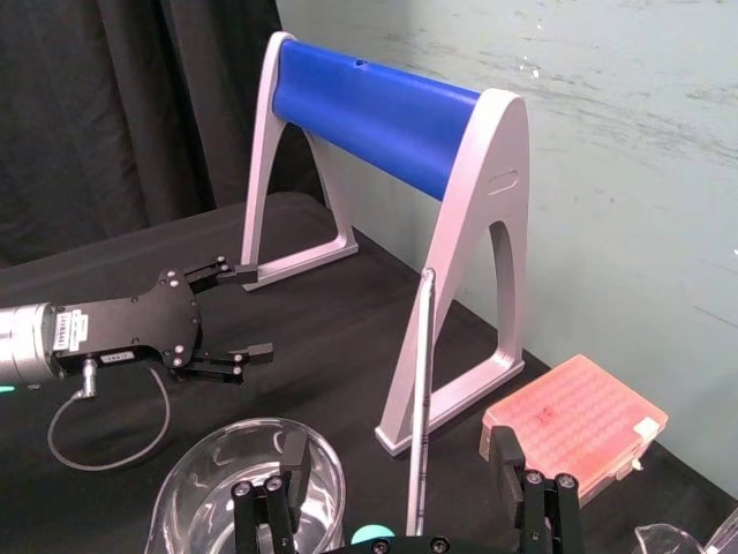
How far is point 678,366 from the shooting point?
624 mm

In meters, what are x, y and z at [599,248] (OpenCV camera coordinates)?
(0.330, -0.052, 0.662)

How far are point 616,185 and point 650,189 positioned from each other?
0.150 feet

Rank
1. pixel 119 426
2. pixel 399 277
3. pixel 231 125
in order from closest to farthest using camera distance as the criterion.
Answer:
pixel 119 426, pixel 399 277, pixel 231 125

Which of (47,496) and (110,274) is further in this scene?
(110,274)

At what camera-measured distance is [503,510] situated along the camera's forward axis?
341mm

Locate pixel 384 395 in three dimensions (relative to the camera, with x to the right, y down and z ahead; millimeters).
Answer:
(10, 104, 428)

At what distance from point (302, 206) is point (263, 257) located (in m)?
0.155

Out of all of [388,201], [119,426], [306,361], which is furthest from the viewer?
[388,201]

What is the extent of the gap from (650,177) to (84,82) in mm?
1024

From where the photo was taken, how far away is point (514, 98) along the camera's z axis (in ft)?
0.823

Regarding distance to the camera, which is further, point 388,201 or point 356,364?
point 388,201

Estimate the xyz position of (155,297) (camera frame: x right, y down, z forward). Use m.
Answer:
(-0.166, 0.010, 0.343)

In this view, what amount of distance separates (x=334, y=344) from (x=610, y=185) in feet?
1.418

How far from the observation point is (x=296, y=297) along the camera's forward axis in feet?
1.799

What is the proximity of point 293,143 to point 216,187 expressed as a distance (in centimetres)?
26.3

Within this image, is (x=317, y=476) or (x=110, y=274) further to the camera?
(x=110, y=274)

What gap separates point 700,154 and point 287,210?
21.76 inches

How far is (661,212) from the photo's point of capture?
570 mm

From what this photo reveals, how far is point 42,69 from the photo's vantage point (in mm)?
904

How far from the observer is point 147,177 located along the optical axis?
3.114 feet

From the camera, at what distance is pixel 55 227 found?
107.6 cm

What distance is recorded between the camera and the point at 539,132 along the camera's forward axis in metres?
0.675
